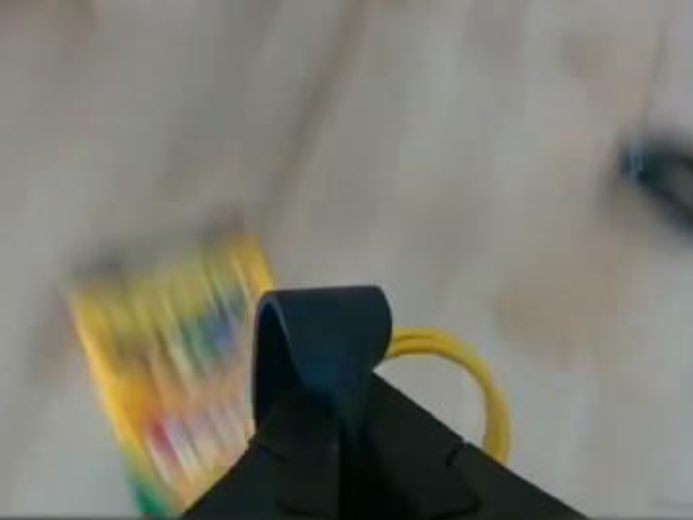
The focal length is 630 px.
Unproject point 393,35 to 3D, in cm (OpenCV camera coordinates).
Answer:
(2.0, -10.0, 28.8)

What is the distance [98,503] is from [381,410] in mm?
153

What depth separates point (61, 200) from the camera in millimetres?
240

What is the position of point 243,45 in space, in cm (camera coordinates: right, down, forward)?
(-4.6, -9.5, 27.9)

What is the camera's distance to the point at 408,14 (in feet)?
0.965

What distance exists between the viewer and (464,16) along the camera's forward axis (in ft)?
0.972

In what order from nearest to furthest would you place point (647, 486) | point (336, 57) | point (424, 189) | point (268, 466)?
point (268, 466) → point (647, 486) → point (424, 189) → point (336, 57)

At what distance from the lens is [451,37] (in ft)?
0.954

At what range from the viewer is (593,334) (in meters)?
0.238

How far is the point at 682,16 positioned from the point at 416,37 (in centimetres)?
12.4

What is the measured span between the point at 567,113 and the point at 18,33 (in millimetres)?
245

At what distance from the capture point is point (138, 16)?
28.1 centimetres

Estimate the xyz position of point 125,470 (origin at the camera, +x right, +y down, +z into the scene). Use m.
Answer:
(-0.075, 0.071, 0.203)

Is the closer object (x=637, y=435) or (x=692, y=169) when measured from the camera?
(x=637, y=435)

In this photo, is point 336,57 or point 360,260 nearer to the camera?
point 360,260

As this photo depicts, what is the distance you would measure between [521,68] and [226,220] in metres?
0.147

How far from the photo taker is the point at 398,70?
0.921ft

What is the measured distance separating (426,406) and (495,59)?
0.159m

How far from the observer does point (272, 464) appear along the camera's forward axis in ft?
0.223

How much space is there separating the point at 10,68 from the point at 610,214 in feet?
0.852

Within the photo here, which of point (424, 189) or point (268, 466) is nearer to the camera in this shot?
point (268, 466)

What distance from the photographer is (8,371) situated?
212mm

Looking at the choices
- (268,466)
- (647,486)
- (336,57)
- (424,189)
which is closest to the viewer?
(268,466)
